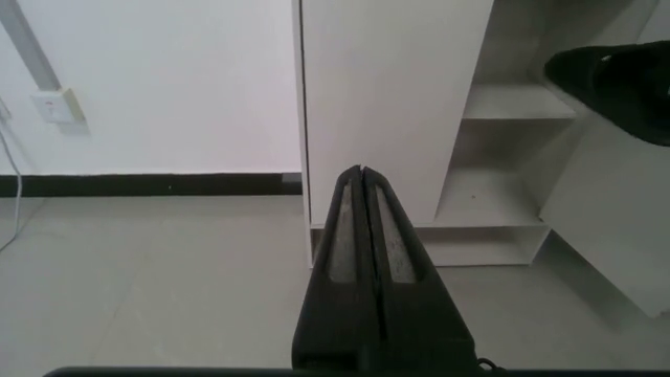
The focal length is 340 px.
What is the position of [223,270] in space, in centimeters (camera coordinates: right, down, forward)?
(-21.0, 15.3, 66.3)

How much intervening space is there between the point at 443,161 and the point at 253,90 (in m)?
0.387

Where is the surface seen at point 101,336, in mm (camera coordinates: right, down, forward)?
(-386, 243, 566)

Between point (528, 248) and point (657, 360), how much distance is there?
0.847 feet

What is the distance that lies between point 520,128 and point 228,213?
25.20 inches

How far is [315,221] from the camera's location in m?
0.578

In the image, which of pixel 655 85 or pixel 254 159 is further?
pixel 254 159

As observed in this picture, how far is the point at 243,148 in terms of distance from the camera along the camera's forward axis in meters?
0.742

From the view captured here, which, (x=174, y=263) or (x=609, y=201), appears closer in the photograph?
(x=609, y=201)

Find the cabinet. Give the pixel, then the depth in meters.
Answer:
[398, 94], 0.443 meters

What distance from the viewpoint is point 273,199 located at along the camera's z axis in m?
0.800

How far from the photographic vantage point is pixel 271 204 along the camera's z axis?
79.0 centimetres

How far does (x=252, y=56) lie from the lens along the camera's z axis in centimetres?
63.0

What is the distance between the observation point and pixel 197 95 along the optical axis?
2.199ft

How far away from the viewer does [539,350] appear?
1.872 feet

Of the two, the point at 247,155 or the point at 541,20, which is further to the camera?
the point at 247,155

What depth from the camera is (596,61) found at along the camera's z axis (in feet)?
0.981

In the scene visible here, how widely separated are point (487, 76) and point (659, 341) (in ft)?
1.824
